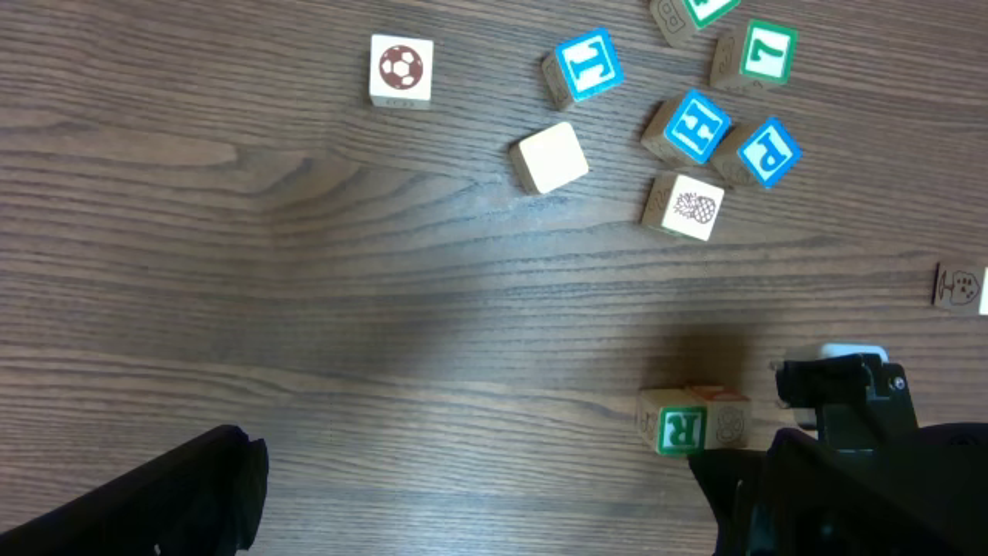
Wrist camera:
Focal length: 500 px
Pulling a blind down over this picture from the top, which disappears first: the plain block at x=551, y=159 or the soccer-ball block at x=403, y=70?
the soccer-ball block
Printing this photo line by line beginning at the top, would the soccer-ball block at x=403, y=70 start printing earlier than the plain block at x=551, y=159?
yes
